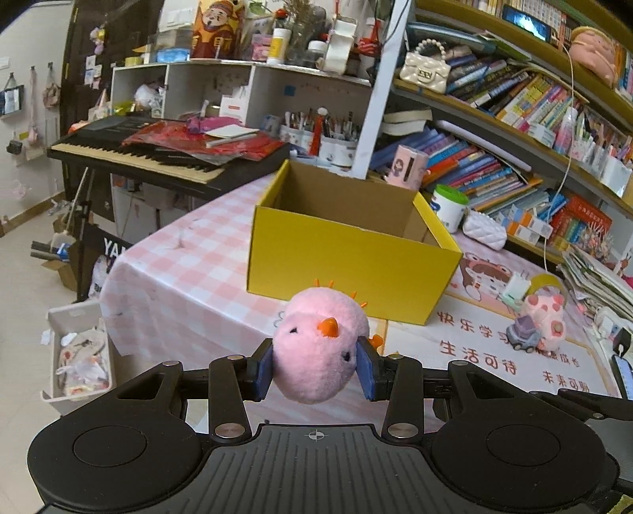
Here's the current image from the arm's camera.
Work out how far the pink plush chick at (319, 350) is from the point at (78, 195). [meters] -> 1.494 m
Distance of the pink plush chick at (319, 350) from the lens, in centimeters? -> 12.8 cm
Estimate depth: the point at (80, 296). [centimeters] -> 108.1 cm
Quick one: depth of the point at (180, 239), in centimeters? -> 41.8 cm
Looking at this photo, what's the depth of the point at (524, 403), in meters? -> 0.061 m
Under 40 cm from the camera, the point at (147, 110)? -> Nope
